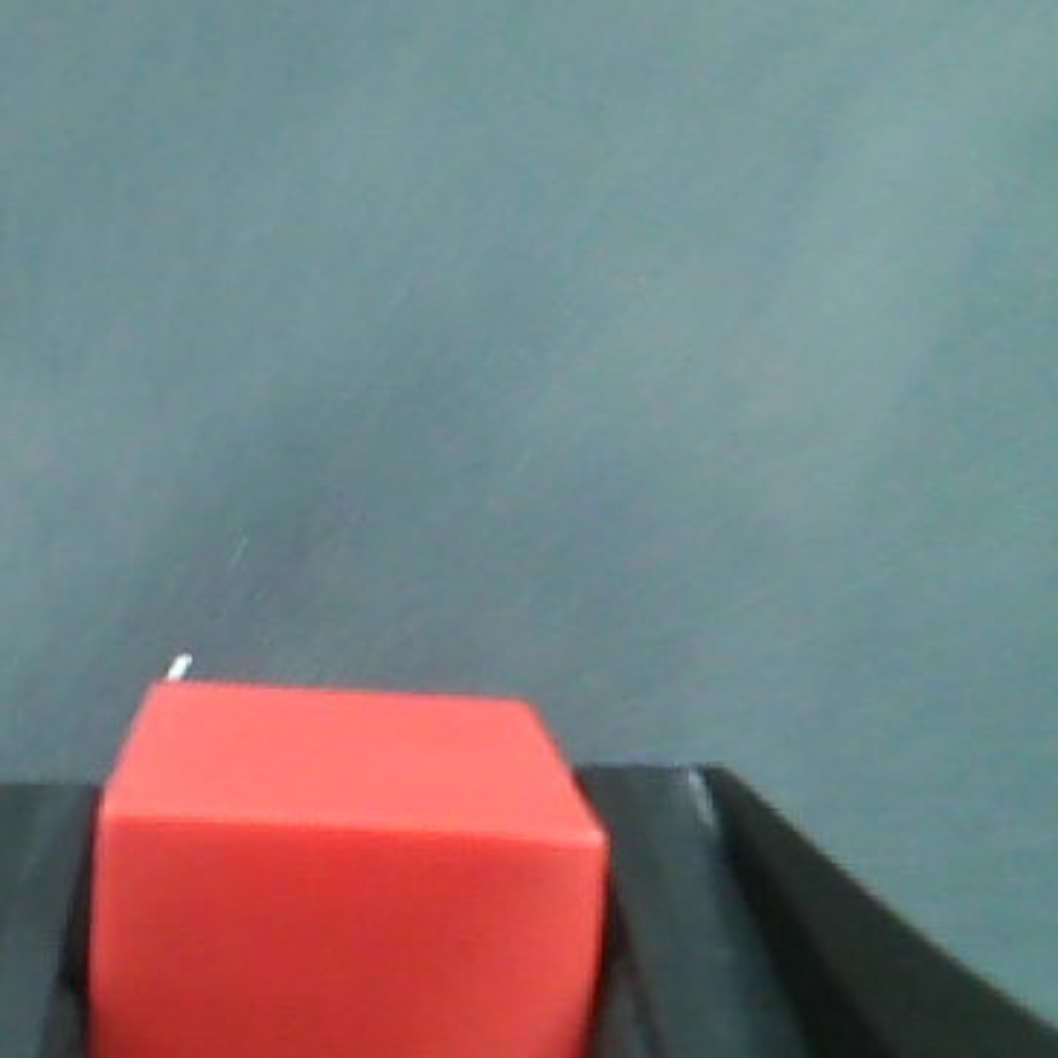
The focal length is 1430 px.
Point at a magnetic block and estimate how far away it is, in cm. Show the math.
Location: (350, 885)
Opposite edges: (91, 954), (597, 954)
Apparent span = 597 − 91 = 506 px
Physical span ≈ 3.4 cm
Depth = focal length × physical span / apparent span = 1430 × 3.4 / 506 = 9.6 cm
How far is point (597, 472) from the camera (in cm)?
38.6
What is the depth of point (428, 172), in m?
0.433
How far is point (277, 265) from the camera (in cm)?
41.7
